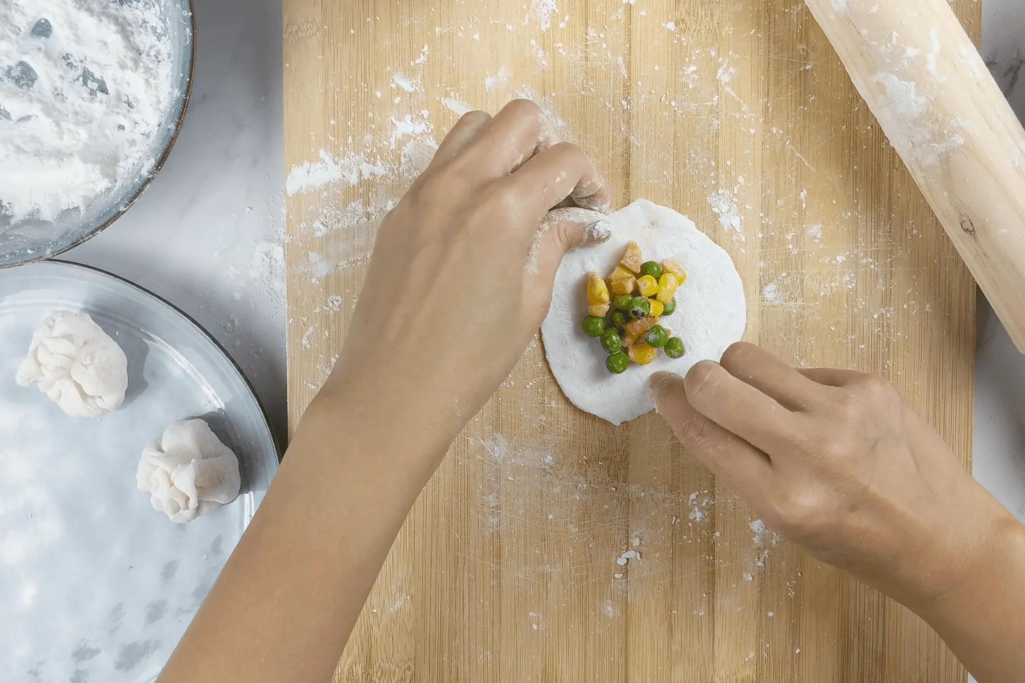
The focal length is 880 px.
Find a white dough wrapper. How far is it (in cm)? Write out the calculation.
Location: (689, 320)
Edges: (564, 392), (711, 242)
Span in the image = √((711 - 564)² + (392 - 242)²) = 210 px
Actual span ≈ 8.7 cm
Distance from the camera = focal length · actual span / span in the image = 880 · 8.7 / 210 = 36.5 cm
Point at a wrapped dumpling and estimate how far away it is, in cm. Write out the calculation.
Location: (76, 365)
Edges: (36, 329), (120, 404)
Span in the image = √((120 - 36)² + (404 - 329)²) = 113 px
Actual span ≈ 4.6 cm
Distance from the camera = focal length · actual span / span in the image = 880 · 4.6 / 113 = 35.8 cm
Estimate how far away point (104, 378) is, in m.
0.357
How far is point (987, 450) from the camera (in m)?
0.391
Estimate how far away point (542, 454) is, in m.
0.368
